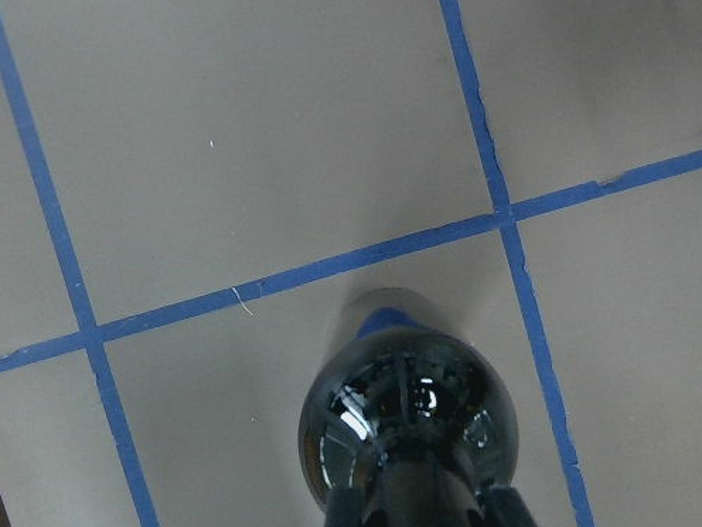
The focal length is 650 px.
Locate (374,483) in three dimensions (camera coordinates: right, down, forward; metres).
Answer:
(0.006, 0.056, 0.165)

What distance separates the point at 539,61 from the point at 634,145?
70 mm

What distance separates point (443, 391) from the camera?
19.5 centimetres

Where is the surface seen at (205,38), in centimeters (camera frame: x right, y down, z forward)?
(-7.8, -12.2, 36.2)

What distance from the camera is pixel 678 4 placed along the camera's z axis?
0.355 meters

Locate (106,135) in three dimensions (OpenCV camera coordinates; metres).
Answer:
(-0.133, -0.070, 0.366)

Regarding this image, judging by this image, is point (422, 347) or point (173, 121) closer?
point (422, 347)

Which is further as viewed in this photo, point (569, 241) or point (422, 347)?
point (569, 241)

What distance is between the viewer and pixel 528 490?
14.46 inches

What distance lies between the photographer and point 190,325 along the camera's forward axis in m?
0.369

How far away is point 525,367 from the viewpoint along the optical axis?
1.196ft

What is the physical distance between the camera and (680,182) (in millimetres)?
358

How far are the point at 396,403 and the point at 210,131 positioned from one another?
22.5 centimetres

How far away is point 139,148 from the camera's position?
36.6cm

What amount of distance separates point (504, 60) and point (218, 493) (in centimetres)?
29.0

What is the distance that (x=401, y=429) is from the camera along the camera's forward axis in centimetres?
18.4

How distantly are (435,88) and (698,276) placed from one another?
7.16 inches

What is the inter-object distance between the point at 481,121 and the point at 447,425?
0.218m

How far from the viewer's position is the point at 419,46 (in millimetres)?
359

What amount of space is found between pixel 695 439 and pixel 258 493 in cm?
25.2

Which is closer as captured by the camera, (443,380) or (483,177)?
(443,380)
